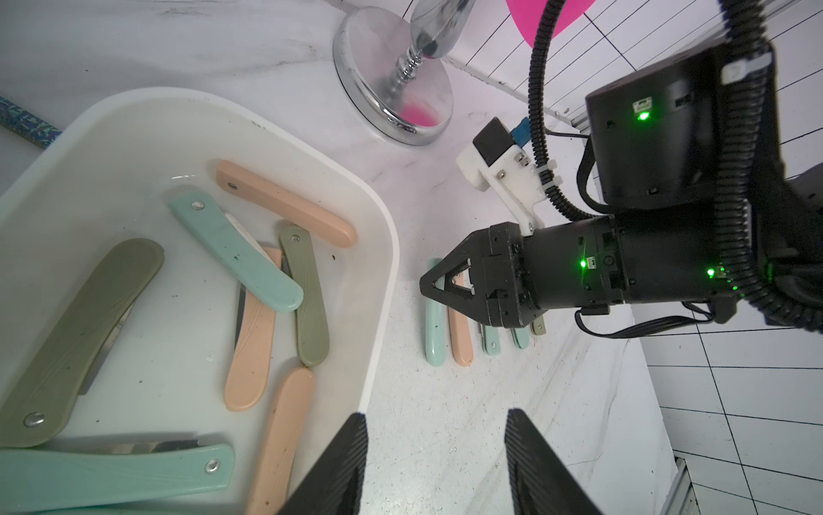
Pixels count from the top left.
fingers to the knife near x=169, y=460 forward along the gripper's pointing direction	2.7 cm
TCP aim correction toward the knife near x=169, y=460	13.3 cm left, then 6.7 cm down
